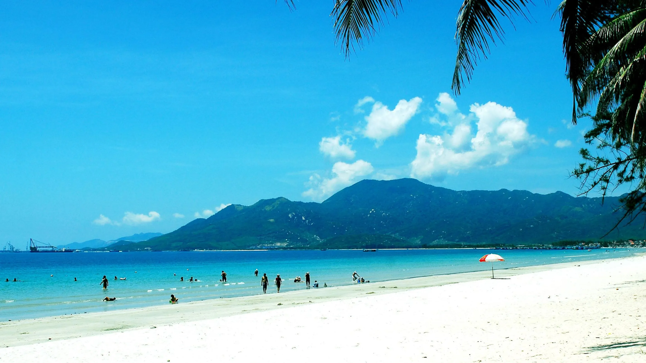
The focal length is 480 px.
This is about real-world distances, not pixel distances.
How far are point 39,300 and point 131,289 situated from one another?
933 cm

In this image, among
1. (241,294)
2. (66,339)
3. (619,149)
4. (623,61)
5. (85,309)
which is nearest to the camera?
(623,61)

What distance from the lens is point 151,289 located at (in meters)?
43.4

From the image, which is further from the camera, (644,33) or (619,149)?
(619,149)

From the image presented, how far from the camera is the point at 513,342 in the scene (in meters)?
8.98

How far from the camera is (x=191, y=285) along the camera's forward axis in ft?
156

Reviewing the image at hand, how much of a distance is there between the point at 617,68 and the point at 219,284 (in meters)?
43.6

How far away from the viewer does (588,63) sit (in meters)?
8.37

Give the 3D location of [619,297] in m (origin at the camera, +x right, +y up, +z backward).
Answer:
(9.47, -3.72, -15.27)

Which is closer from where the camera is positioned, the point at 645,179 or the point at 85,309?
the point at 645,179

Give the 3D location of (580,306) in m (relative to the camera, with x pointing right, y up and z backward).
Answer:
(7.41, -3.60, -13.75)

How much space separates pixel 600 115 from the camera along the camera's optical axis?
39.3ft

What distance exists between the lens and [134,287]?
157 ft

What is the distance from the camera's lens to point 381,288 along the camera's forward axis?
112ft

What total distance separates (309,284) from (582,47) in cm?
3920

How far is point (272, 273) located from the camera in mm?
72938

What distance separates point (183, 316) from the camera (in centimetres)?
2183

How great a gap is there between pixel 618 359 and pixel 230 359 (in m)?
6.71

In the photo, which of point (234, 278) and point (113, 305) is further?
point (234, 278)

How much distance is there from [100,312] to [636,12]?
26.9 meters

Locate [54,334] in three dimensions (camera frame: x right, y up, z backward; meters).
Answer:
(-9.98, -5.68, -17.72)

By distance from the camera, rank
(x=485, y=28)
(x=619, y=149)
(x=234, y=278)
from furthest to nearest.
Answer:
(x=234, y=278) → (x=619, y=149) → (x=485, y=28)

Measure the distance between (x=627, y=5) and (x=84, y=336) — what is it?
1819 centimetres
